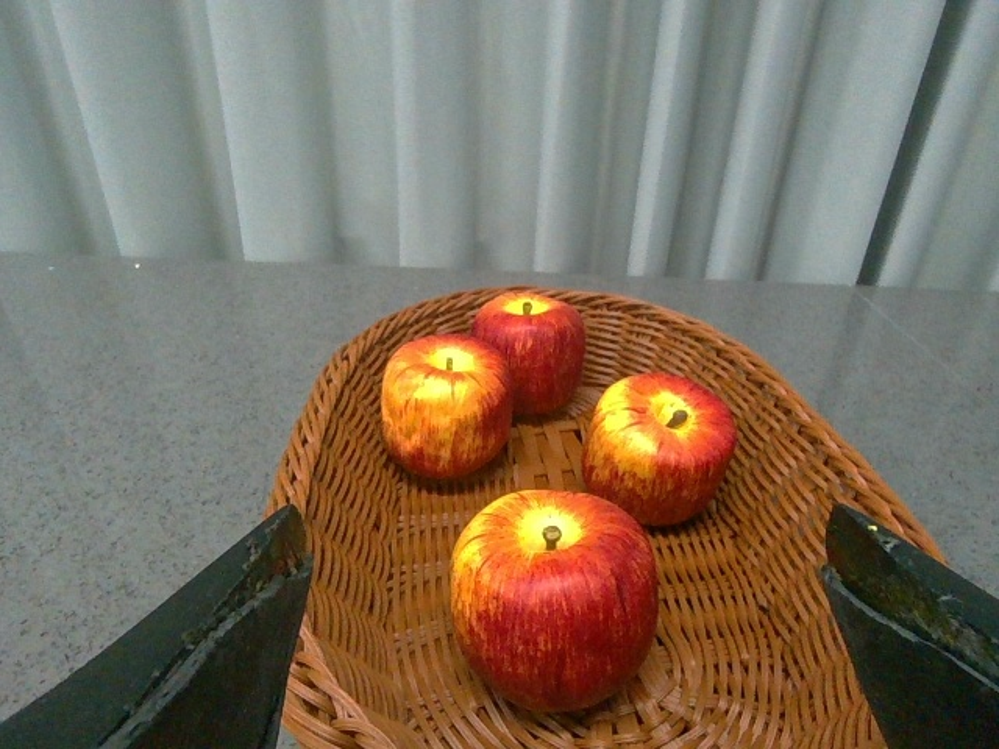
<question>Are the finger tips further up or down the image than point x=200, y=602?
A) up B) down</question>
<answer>A</answer>
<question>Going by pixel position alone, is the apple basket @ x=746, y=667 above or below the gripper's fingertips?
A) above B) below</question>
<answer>B</answer>
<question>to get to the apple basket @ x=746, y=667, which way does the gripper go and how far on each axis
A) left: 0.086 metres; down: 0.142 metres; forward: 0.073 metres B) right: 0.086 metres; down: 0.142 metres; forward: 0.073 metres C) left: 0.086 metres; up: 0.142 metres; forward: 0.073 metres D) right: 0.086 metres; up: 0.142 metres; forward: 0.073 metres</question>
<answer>B</answer>
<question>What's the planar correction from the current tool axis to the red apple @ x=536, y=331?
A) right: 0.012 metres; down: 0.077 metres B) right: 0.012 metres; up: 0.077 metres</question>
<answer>A</answer>
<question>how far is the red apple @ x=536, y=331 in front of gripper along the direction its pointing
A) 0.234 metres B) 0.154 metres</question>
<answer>A</answer>
